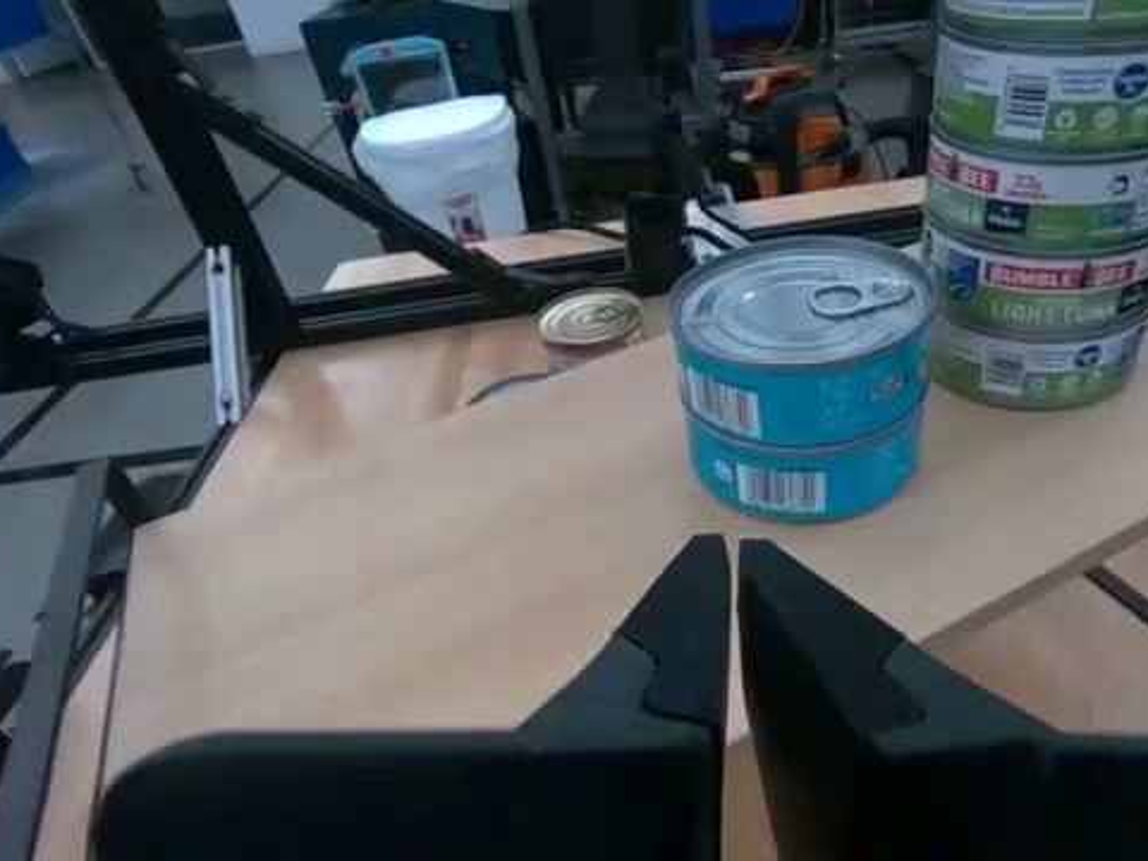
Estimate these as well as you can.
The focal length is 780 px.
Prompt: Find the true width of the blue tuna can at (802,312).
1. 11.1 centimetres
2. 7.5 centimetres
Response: 2

